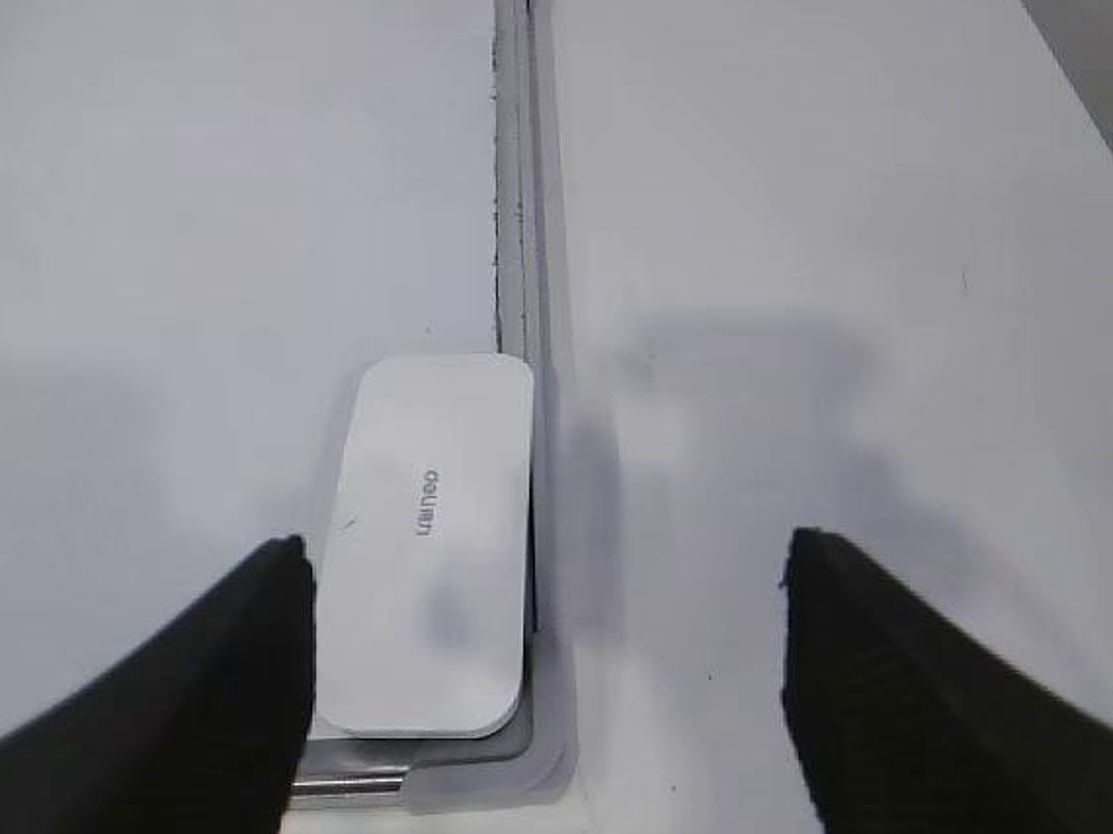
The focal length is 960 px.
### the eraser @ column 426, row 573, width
2.4 in

